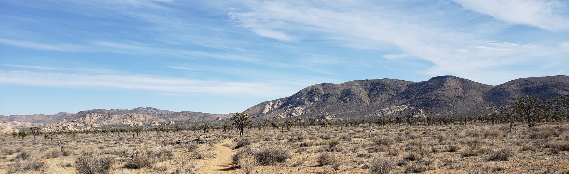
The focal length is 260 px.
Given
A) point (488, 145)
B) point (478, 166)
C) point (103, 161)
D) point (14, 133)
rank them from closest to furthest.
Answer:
point (478, 166)
point (103, 161)
point (488, 145)
point (14, 133)

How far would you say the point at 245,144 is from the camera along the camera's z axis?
944 inches

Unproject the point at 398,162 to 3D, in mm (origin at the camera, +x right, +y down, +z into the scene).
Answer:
(5313, 3497, 12227)

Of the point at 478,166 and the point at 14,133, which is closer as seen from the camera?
the point at 478,166

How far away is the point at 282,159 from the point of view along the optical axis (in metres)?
14.4

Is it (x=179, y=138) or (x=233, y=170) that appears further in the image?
(x=179, y=138)

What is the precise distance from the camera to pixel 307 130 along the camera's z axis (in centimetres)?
5228

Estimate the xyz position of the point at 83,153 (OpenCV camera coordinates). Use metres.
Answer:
(-11.15, 3.68, 14.54)

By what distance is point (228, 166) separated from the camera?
46.7ft

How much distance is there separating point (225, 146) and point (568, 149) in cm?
2377

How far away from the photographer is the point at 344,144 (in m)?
20.6

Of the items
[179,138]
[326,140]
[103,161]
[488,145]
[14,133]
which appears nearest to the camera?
[103,161]

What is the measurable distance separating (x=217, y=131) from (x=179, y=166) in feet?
195

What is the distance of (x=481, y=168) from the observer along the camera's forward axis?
10.2 meters

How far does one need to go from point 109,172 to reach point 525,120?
7308 cm

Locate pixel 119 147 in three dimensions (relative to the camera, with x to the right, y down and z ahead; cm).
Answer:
(-1563, 567, 2478)

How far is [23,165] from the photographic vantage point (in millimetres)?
13195

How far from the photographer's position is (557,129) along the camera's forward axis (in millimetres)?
25781

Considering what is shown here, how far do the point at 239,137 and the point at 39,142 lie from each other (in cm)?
3099

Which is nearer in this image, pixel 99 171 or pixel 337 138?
pixel 99 171

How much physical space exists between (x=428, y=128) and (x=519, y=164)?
3632 cm

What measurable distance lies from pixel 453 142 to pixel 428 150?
5.37 m

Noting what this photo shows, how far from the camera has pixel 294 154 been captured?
17.1m
